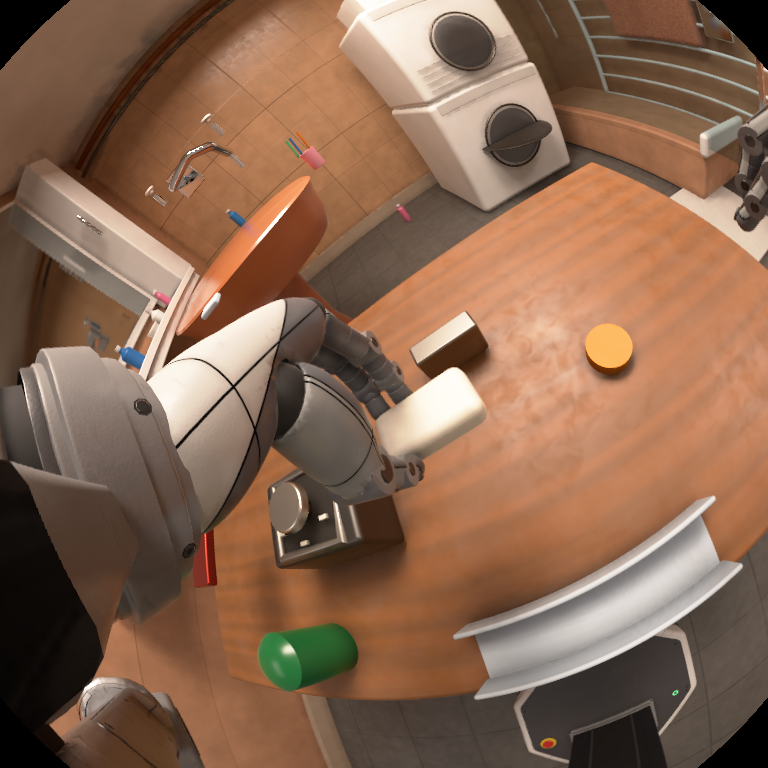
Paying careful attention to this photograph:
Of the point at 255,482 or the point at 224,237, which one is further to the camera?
the point at 224,237

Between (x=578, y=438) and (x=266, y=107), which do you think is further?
(x=266, y=107)

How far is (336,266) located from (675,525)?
2.81m

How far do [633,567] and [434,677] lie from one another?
0.884ft

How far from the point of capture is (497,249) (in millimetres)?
486

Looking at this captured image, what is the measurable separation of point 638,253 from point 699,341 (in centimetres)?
17.5

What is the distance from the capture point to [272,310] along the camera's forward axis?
10.1 centimetres

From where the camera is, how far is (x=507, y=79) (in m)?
0.99

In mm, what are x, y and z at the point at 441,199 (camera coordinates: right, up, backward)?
(481, 1545, -2143)

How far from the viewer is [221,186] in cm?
186.8

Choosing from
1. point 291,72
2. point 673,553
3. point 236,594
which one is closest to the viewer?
point 673,553

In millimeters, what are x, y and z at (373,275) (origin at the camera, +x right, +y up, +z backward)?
(-79, 820, -2158)

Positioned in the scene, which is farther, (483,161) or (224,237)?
(224,237)

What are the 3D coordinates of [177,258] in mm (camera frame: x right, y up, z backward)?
(-1406, 855, -1570)

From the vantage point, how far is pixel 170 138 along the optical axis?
1.37m

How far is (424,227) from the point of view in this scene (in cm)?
207.9

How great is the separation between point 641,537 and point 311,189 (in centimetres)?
141.3

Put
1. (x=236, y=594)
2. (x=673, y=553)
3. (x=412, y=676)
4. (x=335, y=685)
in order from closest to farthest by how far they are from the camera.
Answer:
(x=673, y=553) < (x=412, y=676) < (x=335, y=685) < (x=236, y=594)

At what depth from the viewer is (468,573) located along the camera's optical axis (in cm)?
29.6

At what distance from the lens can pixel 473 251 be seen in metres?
0.52

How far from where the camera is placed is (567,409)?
31.4cm

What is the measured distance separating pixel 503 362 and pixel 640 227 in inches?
14.25

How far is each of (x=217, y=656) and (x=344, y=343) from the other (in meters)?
1.51
